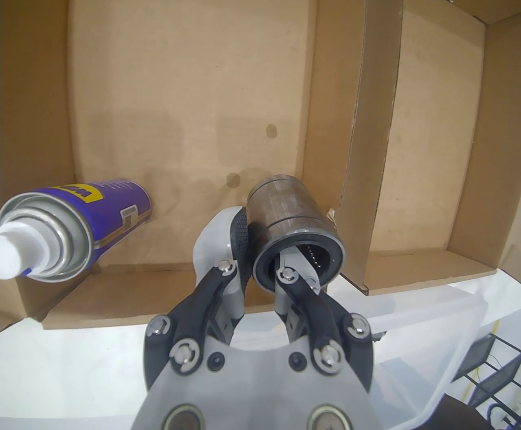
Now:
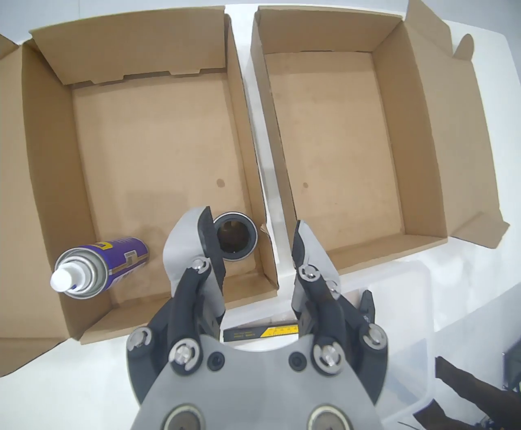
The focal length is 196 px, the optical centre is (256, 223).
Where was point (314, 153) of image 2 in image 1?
[397, 126]
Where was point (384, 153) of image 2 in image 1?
[463, 152]
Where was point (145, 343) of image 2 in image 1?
on the gripper
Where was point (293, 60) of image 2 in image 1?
out of view
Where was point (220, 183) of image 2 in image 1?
[271, 132]
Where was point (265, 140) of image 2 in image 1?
hidden
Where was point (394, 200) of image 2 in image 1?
[452, 210]
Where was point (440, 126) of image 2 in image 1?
out of view
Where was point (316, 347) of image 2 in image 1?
on the gripper
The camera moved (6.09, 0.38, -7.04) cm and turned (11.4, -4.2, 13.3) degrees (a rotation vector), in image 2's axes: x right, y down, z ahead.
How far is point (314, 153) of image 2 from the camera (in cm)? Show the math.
Same point in image 1: (397, 126)
Lens distortion: too large to triangulate
Depth by eye ≈ 28.6 cm
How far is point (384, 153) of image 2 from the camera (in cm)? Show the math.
Same point in image 1: (463, 152)
Lens distortion: too large to triangulate
Depth by eye ≈ 30.5 cm
